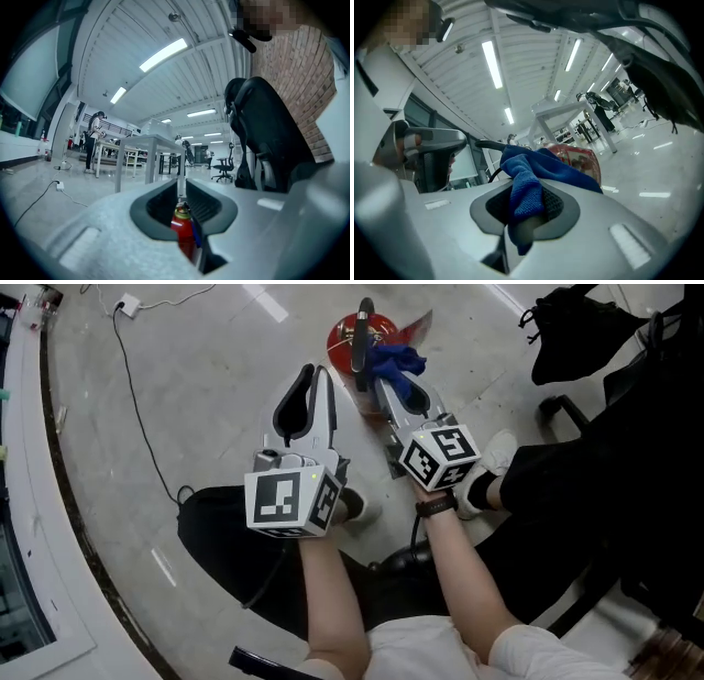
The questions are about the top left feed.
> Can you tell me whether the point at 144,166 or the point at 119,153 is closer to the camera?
point at 119,153
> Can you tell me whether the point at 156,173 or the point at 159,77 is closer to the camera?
point at 156,173
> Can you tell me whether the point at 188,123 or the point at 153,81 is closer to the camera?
point at 153,81
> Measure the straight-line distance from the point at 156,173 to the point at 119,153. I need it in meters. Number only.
0.8
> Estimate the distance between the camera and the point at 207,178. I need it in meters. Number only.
2.3
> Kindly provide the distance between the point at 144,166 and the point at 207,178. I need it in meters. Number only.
3.1
